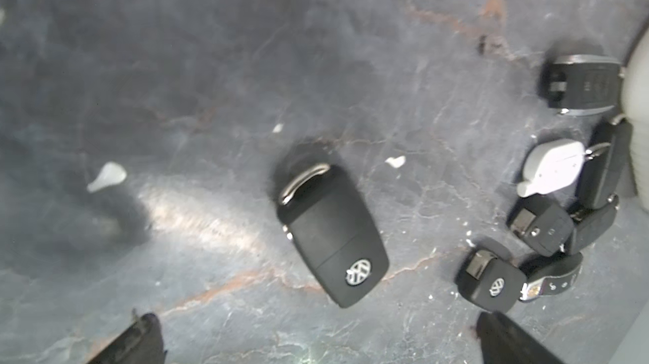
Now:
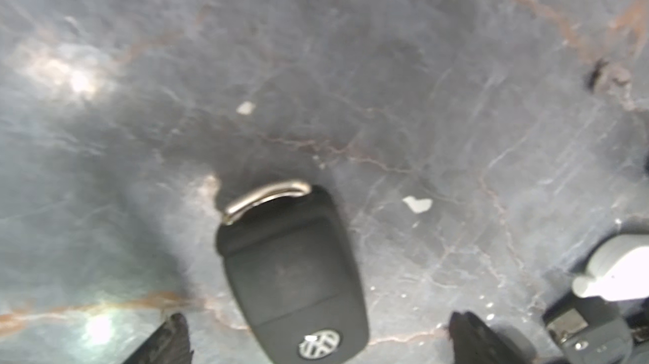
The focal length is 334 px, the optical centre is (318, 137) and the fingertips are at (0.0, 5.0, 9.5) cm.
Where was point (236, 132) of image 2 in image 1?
[275, 145]
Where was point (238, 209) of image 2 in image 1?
[289, 192]
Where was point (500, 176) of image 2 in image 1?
[443, 127]
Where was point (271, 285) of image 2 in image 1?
[321, 235]
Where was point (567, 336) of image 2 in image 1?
[524, 229]
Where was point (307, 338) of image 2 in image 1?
[349, 271]
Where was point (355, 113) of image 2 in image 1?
[342, 112]
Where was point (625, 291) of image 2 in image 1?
[553, 184]
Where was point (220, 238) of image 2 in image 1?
[281, 215]
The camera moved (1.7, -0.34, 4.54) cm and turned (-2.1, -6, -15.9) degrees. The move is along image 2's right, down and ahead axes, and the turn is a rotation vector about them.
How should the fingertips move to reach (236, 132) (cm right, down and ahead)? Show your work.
Same point in image 1: (275, 145)
Lens distortion: small
Corrected for the turn = (275, 145) rotated by (2.1, 6, 15.9) degrees = (311, 126)
Parallax in x = 311 - 236 = 75 px
Pixels from centre = 311 - 318 = -7 px
Depth = (focal length × move right - pixels from centre × move ahead) / parallax = (334 × 1.7 - (-7) × 4.54) / 75 = (567.8 - (-31.78)) / 75 = 599.58 / 75 = 8.0 cm
Right of the camera = (x - centre x) × depth / focal length = (236 - 318) × 8.0 / 334 = -2.0 cm
Down from the camera = (y - centre y) × depth / focal length = (132 - 137) × 8.0 / 334 = -0.1 cm
From the fingertips = (right, down, depth) - fingertips = (-2.0, -0.1, 8.0) - (0.0, 5.0, 9.5) = (-2.0, -5.1, -1.5) cm
Between the fingers? no
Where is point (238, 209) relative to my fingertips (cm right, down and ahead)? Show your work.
Same point in image 1: (289, 192)
Lens distortion: small
Corrected for the turn = (289, 192) rotated by (2.1, 6, 15.9) degrees = (312, 174)
Parallax in x = 312 - 238 = 74 px
Pixels from centre = 312 - 318 = -6 px
Depth = (focal length × move right - pixels from centre × move ahead) / parallax = (334 × 1.7 - (-6) × 4.54) / 74 = (567.8 - (-27.24)) / 74 = 595.04 / 74 = 8.0 cm
Right of the camera = (x - centre x) × depth / focal length = (238 - 318) × 8.0 / 334 = -1.9 cm
Down from the camera = (y - centre y) × depth / focal length = (209 - 137) × 8.0 / 334 = 1.7 cm
From the fingertips = (right, down, depth) - fingertips = (-1.9, 1.7, 8.0) - (0.0, 5.0, 9.5) = (-1.9, -3.3, -1.5) cm
Between the fingers? no
